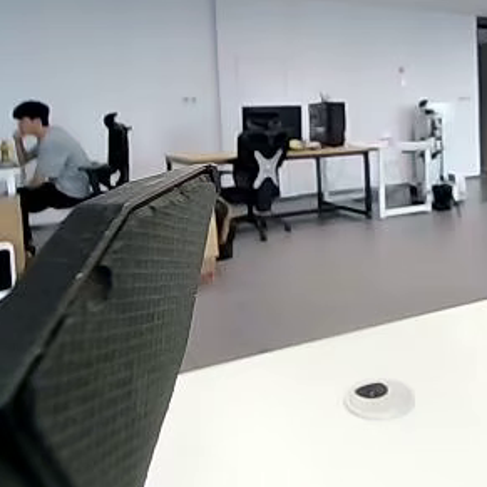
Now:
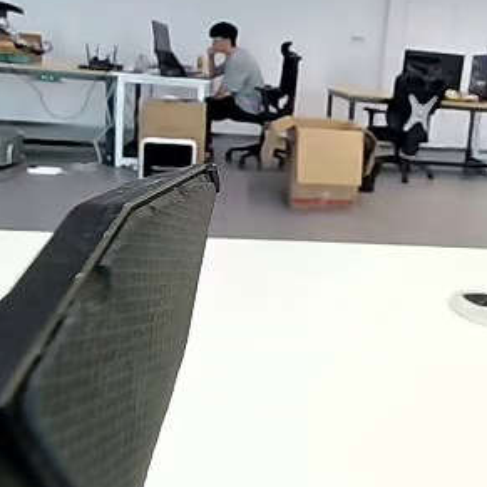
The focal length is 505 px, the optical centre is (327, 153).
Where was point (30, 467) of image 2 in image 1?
on the gripper
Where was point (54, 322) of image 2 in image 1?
on the gripper
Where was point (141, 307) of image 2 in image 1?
on the gripper
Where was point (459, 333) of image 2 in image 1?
[356, 435]
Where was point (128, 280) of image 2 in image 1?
on the gripper
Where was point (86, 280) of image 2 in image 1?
on the gripper
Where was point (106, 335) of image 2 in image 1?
on the gripper
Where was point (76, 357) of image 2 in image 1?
on the gripper
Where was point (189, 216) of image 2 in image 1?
on the gripper
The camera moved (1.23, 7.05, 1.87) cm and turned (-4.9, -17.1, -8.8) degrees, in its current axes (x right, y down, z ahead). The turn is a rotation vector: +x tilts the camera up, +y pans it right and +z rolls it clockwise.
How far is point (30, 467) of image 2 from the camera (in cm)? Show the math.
In image 1: it moves with the camera, so can't triangulate
Depth ≈ 5.1 cm
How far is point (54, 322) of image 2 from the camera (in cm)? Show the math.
In image 1: it moves with the camera, so can't triangulate
Depth ≈ 5.4 cm
